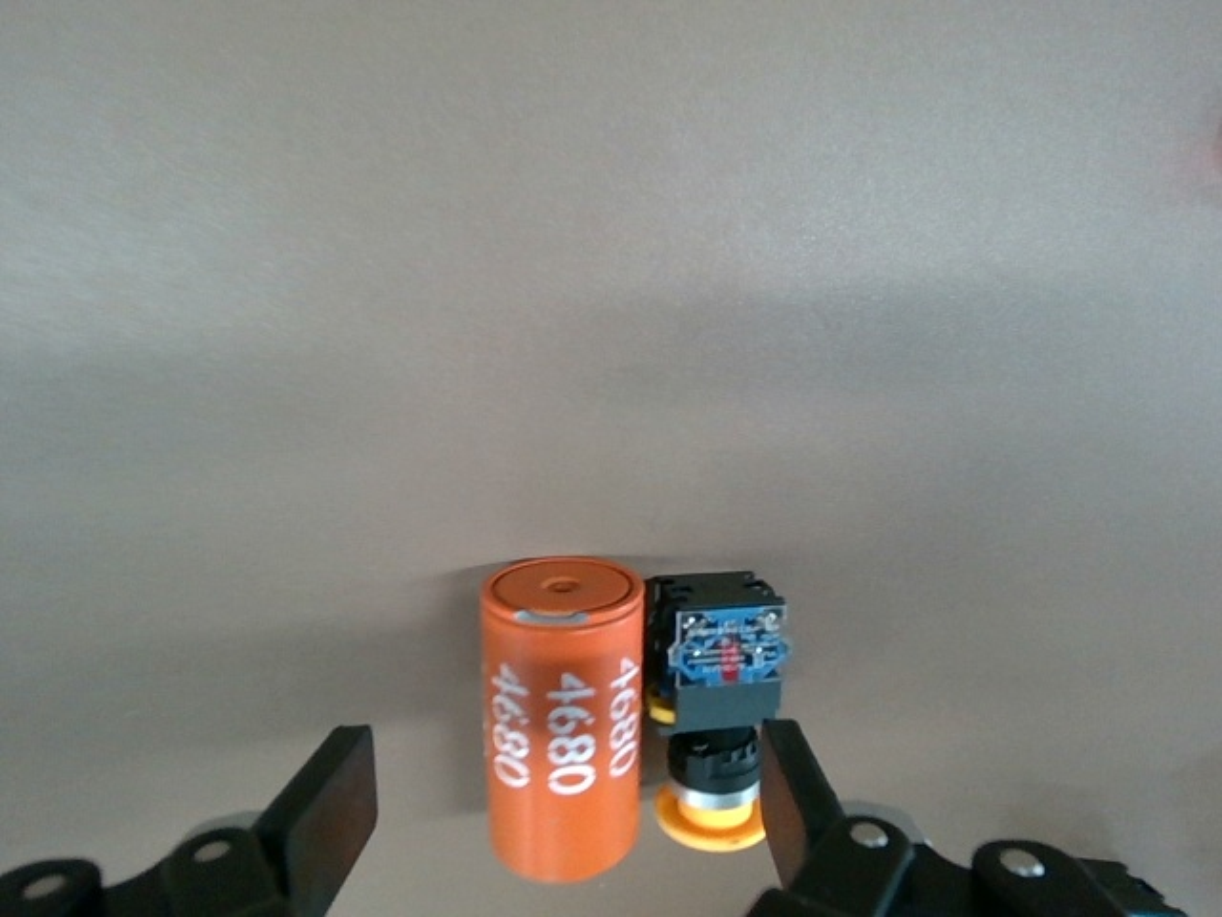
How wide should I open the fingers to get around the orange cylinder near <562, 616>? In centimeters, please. About 4.3 centimeters.
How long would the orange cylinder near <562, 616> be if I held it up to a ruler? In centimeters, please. Roughly 9.0 centimeters at its longest.
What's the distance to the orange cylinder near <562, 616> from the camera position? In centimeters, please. Depth: 19.5 centimeters.
